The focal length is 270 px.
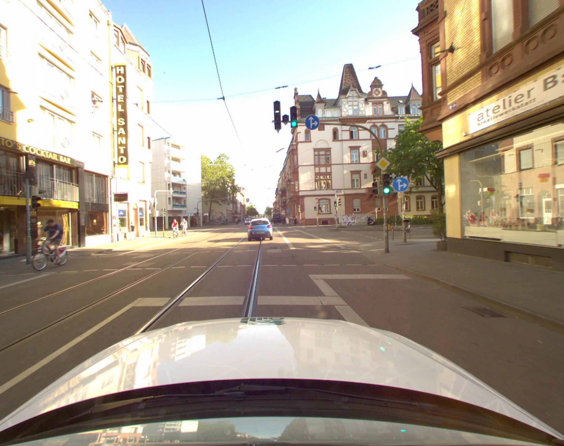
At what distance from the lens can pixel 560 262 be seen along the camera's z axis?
631cm

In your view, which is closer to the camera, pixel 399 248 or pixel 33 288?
pixel 33 288

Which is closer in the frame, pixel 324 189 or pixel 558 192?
pixel 558 192

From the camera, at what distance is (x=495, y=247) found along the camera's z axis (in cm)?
788

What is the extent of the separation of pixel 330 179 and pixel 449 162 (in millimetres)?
35281

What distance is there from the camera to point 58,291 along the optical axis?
593cm

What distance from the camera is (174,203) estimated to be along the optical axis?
55.1m

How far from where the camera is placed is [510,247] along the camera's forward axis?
744cm

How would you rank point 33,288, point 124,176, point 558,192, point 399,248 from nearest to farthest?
point 33,288 < point 558,192 < point 399,248 < point 124,176

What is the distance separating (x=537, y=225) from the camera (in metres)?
7.10

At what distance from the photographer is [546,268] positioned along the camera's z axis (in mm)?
6643

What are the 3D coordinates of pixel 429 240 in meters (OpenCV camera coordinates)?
(7.87, 0.92, 15.34)

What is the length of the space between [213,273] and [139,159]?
69.6 ft

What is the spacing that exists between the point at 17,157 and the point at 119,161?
7482 mm

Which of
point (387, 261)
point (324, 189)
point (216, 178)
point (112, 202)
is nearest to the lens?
point (387, 261)

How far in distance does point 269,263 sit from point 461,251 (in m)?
6.14

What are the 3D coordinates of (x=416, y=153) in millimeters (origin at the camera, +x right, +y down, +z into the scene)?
(15200, -7932, 32102)

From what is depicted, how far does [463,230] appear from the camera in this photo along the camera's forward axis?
915cm

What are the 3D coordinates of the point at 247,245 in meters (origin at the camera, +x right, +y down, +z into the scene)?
(-1.96, 1.24, 14.86)

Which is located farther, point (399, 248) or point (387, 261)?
point (399, 248)

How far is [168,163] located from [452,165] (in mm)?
52195

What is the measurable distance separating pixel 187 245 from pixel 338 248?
9.00m

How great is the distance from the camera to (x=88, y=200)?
16871 millimetres
